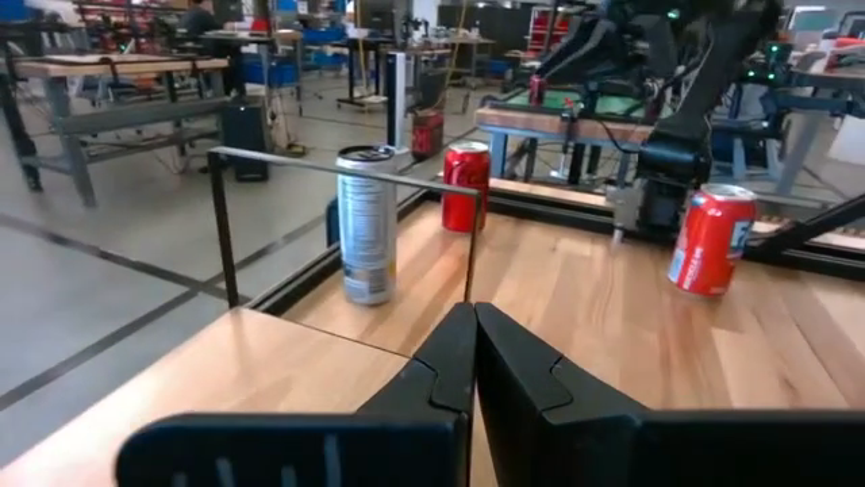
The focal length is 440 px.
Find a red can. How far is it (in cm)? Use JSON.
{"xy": [722, 211], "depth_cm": 45.7}
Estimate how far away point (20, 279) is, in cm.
204.2
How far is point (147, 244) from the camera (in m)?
2.430
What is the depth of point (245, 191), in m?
3.223
